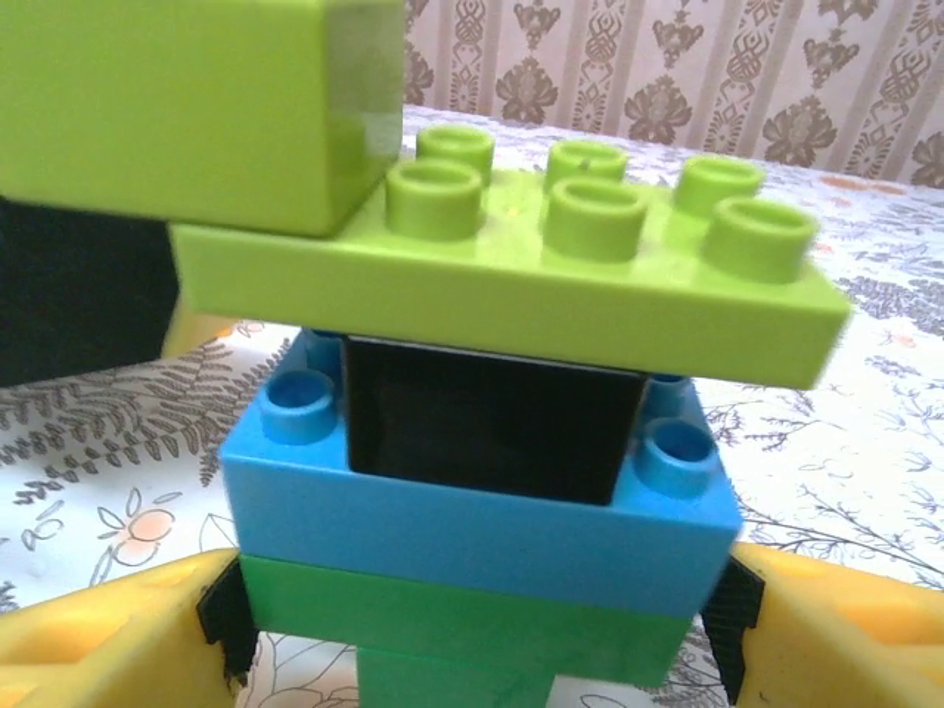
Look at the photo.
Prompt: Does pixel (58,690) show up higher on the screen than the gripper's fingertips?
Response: no

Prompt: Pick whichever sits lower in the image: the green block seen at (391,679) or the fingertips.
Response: the green block seen at (391,679)

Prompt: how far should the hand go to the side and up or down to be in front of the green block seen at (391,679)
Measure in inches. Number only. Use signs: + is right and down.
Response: -0.6, 0.5

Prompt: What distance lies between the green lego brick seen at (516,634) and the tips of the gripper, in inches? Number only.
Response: 0.6

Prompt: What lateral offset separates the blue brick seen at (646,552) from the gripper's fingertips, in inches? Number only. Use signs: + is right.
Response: 0.8

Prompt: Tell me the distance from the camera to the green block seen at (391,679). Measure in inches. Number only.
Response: 3.5

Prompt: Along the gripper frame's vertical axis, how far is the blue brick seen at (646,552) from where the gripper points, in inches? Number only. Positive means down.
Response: -0.8

